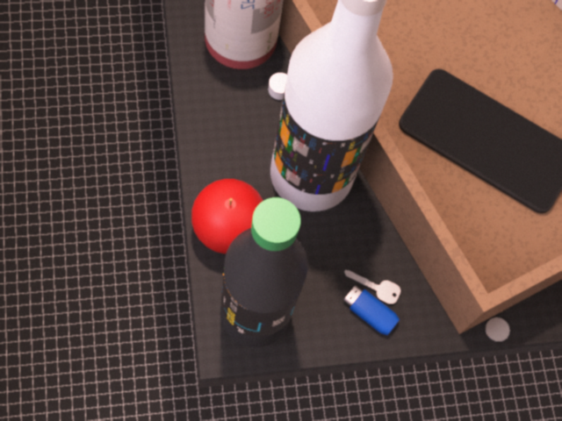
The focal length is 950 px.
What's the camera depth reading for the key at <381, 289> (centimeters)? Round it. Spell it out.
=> Eighty-two centimetres
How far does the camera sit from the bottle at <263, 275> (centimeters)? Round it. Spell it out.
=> Sixty-five centimetres
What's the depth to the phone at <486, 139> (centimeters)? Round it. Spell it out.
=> Eighty-eight centimetres
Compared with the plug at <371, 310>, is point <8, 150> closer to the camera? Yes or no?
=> No
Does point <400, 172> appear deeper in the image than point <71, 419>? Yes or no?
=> No
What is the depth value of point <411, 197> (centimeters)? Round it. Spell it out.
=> Seventy-eight centimetres
